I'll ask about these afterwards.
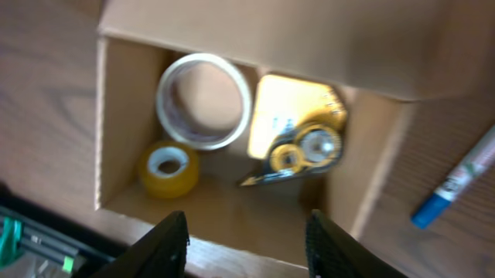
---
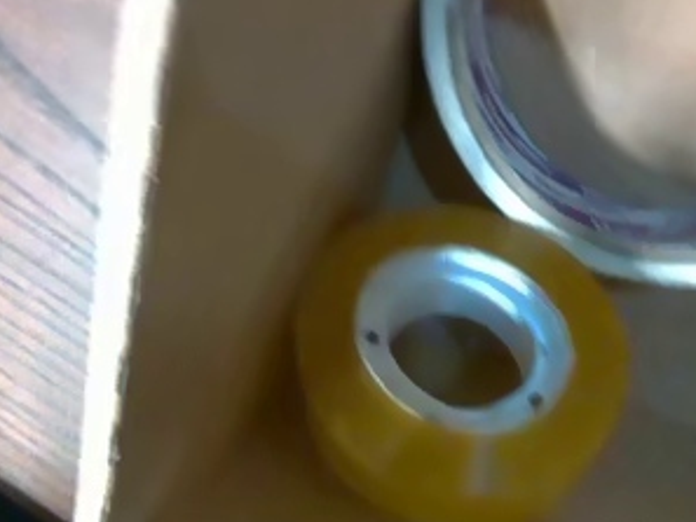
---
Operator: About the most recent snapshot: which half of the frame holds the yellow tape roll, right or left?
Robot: Right.
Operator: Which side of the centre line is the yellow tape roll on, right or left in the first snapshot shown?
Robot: Left.
